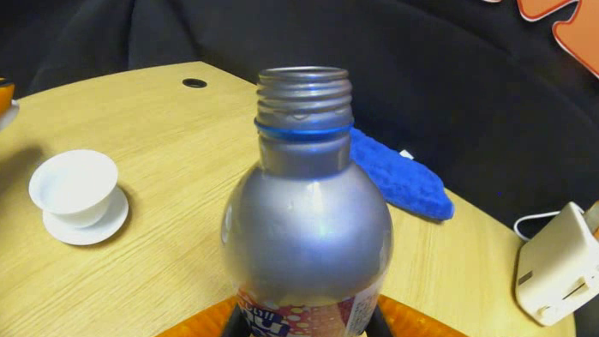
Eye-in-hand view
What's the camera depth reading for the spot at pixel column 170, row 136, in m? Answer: 0.372 meters.
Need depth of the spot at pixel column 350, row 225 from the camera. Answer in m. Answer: 0.078 meters.
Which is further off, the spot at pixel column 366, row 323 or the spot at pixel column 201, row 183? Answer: The spot at pixel column 201, row 183.
